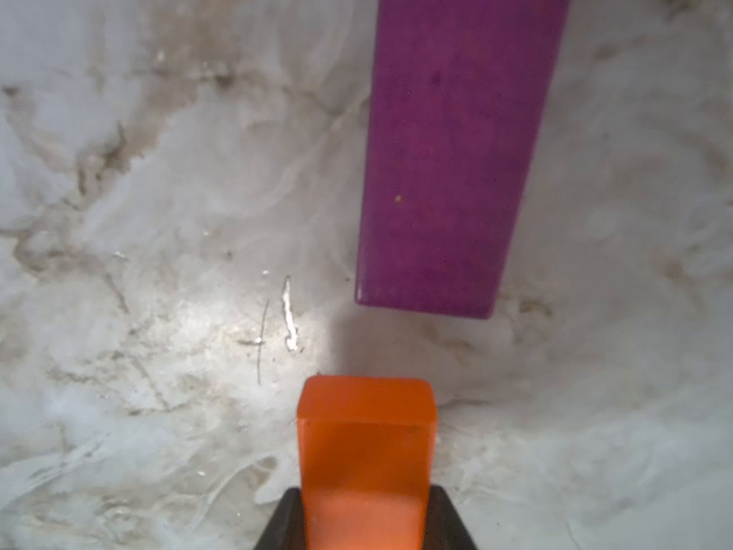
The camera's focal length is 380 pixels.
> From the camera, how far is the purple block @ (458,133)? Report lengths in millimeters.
Around 65 mm.
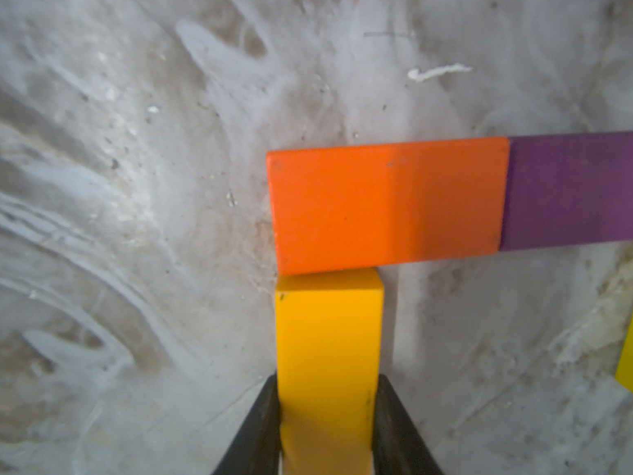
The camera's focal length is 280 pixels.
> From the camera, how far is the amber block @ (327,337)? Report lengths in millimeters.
Around 76 mm.
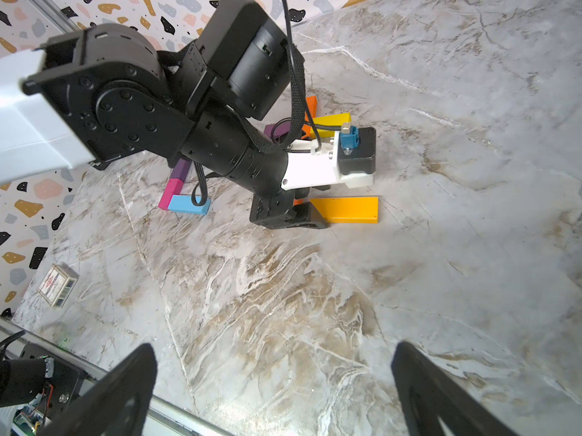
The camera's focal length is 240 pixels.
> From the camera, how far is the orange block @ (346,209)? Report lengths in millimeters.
Around 323 mm.
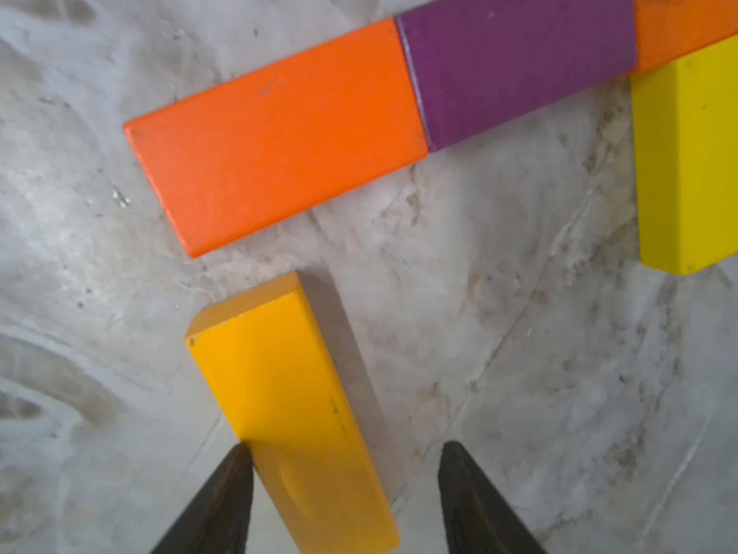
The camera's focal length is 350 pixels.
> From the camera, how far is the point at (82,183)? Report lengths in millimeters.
Around 79 mm.
